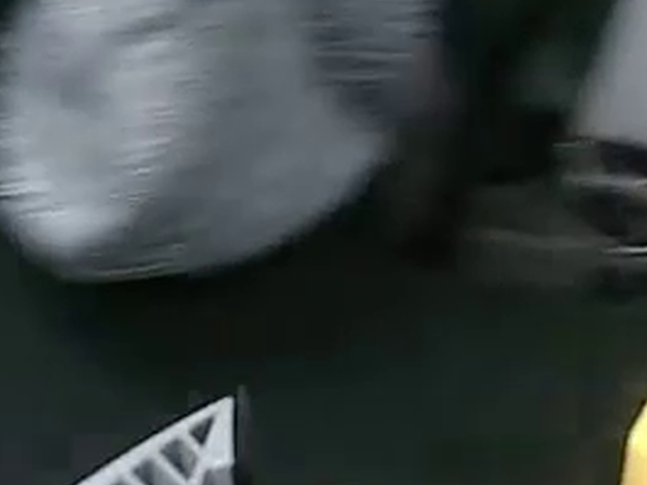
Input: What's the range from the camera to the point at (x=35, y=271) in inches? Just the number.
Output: 19.6
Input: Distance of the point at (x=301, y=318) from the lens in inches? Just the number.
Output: 19.9
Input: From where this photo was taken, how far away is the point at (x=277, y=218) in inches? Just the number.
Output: 20.8
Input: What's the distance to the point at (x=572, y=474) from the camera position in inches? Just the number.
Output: 18.0
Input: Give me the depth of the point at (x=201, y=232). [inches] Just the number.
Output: 19.6
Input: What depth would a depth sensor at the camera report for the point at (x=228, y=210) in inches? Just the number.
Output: 19.7
